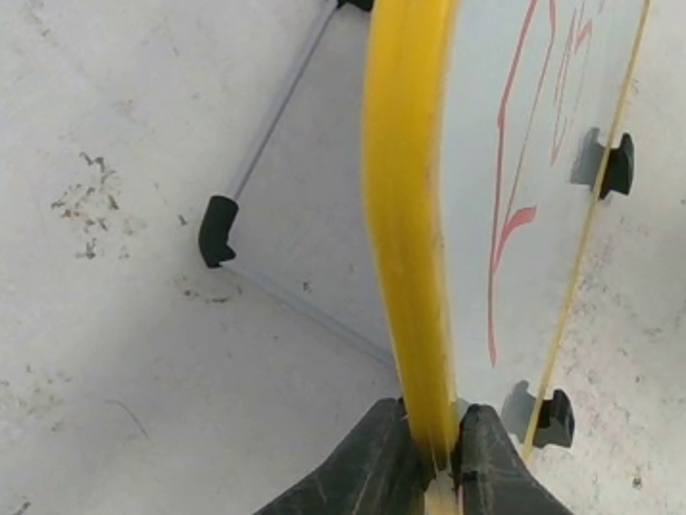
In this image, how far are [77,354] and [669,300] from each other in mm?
293

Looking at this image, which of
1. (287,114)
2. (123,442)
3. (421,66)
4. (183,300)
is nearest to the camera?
(421,66)

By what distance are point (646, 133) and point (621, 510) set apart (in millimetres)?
210

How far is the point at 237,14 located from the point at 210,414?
6.33 inches

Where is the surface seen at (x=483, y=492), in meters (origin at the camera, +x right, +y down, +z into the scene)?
(0.016, 0.027, 0.094)

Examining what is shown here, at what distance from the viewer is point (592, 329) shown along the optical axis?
0.389 meters

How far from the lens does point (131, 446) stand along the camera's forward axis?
279 millimetres

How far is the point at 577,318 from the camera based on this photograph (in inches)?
15.21

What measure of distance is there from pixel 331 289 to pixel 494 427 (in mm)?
212

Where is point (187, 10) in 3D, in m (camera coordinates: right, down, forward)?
(-0.058, -0.094, 0.339)

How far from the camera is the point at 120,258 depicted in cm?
29.7

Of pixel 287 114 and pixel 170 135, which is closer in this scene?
pixel 170 135

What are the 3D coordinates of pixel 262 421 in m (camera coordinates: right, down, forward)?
(-0.028, 0.059, 0.301)

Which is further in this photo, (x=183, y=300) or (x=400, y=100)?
(x=183, y=300)

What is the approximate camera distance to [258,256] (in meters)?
0.321

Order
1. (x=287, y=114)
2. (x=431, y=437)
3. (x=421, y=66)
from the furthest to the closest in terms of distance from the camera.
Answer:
(x=287, y=114) > (x=431, y=437) > (x=421, y=66)

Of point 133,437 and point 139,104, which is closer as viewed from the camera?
point 133,437

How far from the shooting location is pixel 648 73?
0.468 metres

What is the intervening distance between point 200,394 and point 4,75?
12.4 cm

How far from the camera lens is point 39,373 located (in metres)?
0.274

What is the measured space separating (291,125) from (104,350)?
117 millimetres

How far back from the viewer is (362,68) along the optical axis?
36.9 centimetres

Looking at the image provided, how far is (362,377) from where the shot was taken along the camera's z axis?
32.4 centimetres
